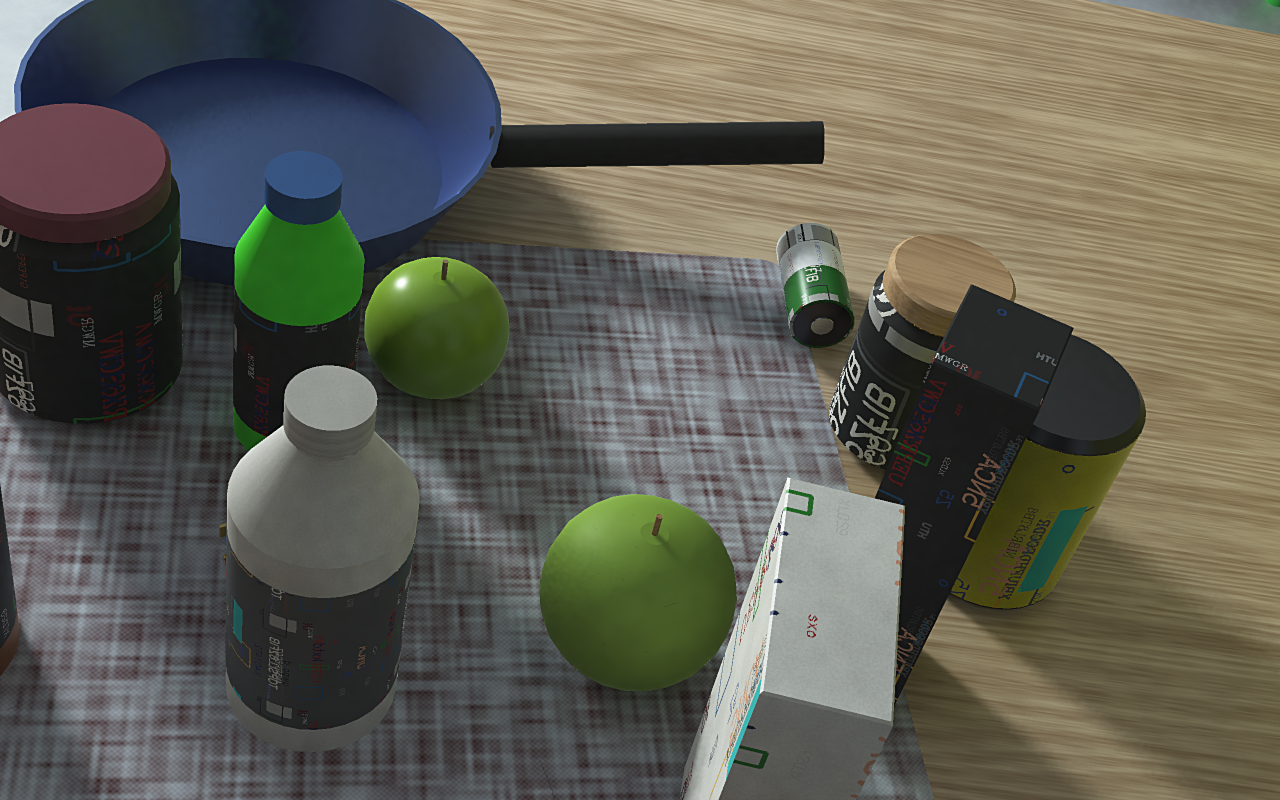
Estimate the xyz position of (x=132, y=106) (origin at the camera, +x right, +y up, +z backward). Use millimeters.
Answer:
(-269, 156, -884)

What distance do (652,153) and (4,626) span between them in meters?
0.400

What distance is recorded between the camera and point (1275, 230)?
1001 mm

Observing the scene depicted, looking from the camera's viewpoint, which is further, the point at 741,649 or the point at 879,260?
the point at 879,260

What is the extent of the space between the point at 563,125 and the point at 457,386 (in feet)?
0.592

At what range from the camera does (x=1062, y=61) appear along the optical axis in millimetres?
1097

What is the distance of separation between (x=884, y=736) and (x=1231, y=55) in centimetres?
81.4

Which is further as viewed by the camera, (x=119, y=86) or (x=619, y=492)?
(x=119, y=86)

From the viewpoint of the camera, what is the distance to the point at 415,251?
84.8 centimetres

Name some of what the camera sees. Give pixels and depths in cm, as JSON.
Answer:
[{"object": "jar", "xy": [87, 264], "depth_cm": 65.9}, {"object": "box", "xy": [963, 448], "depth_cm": 58.1}]

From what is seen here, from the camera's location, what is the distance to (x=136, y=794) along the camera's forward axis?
608 millimetres

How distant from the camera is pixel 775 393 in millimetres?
821

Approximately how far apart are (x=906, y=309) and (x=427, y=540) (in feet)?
0.761

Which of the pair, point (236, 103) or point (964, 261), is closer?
point (964, 261)

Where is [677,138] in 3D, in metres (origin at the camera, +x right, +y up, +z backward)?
(0.019, 0.134, -0.855)

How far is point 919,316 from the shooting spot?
0.729 m

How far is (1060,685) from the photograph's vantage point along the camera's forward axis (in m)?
0.722

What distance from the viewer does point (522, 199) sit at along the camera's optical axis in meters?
0.893
